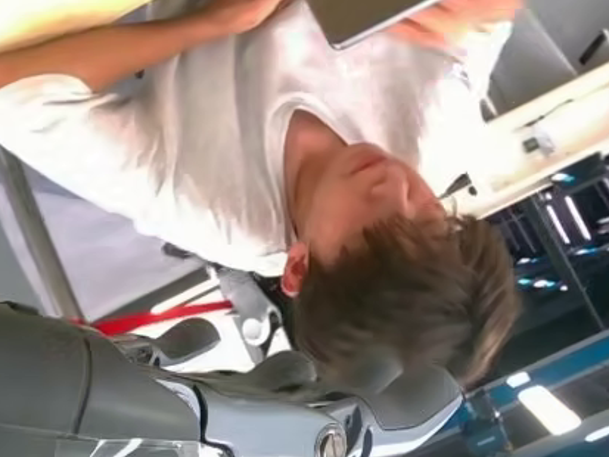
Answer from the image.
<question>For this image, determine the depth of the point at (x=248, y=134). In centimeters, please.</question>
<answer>70.1 cm</answer>
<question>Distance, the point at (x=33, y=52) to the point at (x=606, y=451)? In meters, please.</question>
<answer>3.617 m</answer>
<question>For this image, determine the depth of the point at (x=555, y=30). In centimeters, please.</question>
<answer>241.8 cm</answer>
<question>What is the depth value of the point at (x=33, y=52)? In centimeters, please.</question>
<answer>58.5 cm</answer>
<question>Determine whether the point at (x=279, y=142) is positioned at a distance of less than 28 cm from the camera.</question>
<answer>no</answer>
